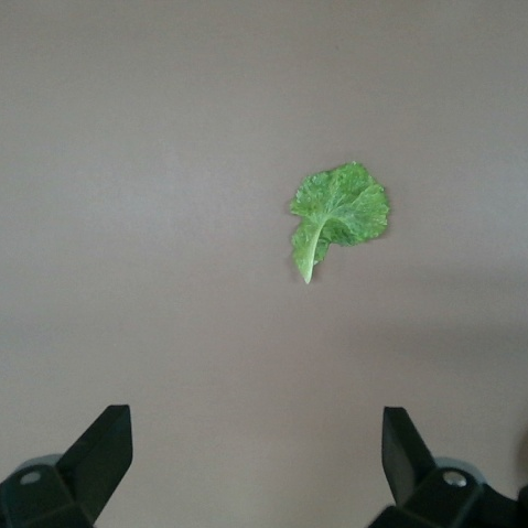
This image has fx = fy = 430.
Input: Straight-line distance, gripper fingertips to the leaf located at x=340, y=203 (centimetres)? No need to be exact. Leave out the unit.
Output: 45
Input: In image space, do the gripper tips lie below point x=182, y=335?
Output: yes
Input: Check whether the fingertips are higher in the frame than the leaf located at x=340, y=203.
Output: no
